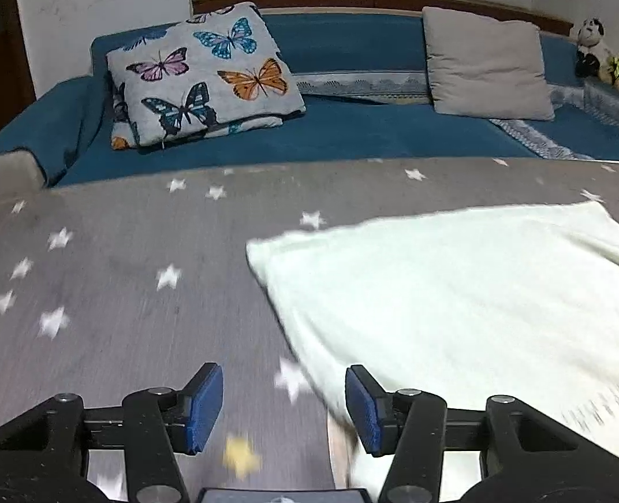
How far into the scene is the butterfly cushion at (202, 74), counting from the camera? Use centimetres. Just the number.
135.4
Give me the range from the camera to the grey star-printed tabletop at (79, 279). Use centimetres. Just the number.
32.4
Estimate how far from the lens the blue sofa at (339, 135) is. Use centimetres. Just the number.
140.8
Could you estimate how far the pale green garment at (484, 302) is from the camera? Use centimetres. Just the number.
30.4
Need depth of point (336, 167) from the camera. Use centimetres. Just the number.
48.2
